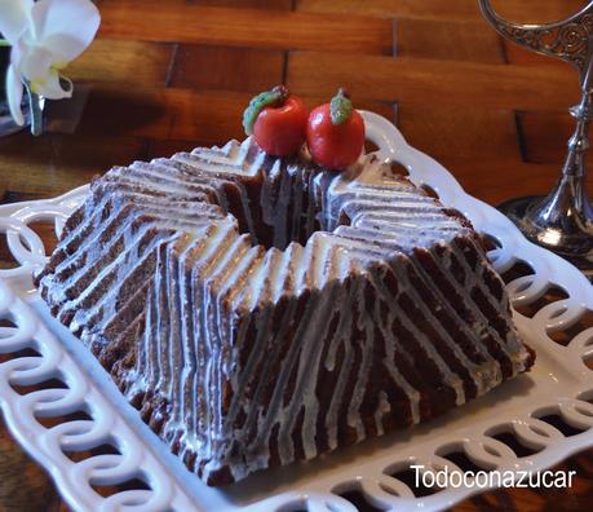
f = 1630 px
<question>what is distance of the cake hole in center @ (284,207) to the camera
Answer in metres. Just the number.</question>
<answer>0.975</answer>
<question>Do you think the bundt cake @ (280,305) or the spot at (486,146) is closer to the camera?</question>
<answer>bundt cake @ (280,305)</answer>
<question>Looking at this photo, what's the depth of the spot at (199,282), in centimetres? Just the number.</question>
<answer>86.5</answer>
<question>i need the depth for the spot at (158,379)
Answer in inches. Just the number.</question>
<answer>35.6</answer>
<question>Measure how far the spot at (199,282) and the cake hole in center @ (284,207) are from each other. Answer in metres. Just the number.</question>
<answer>0.126</answer>
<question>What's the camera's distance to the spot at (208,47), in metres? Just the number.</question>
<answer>1.328</answer>
